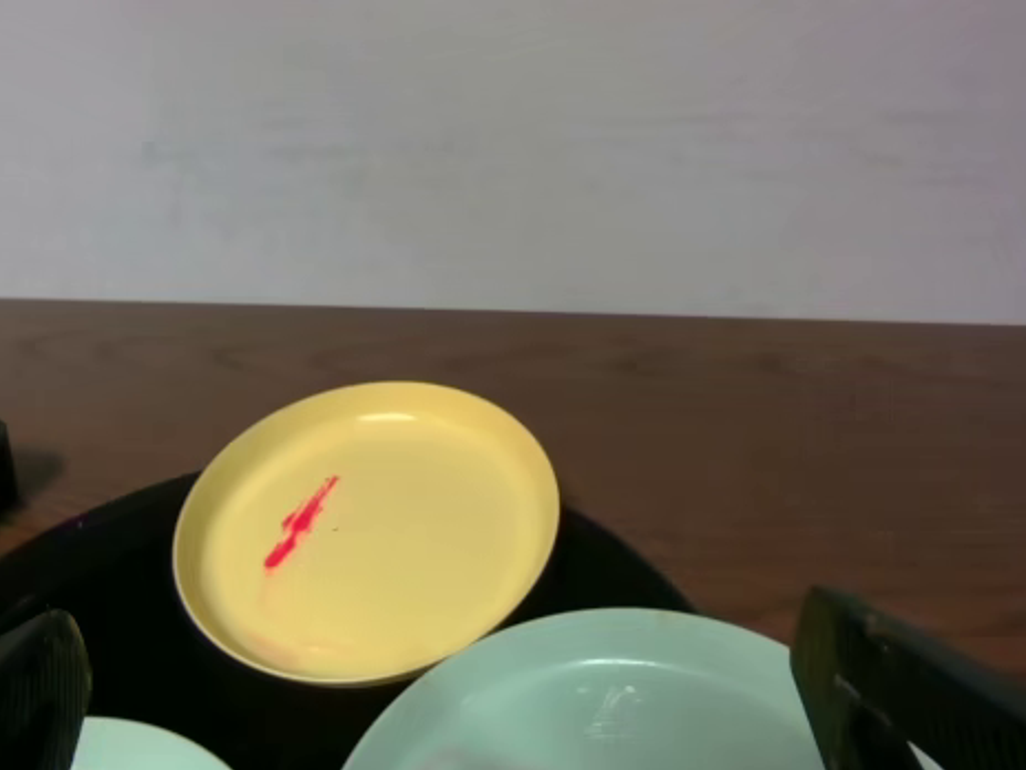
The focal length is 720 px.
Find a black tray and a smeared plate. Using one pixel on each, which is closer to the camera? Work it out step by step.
Black tray: pixel (284, 729), depth ≈ 26.7 cm
Smeared plate: pixel (368, 529), depth ≈ 34.6 cm
Compare the depths: 26.7 < 34.6
Answer: black tray
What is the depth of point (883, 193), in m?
0.490
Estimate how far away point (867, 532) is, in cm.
34.6
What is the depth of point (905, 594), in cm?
31.1
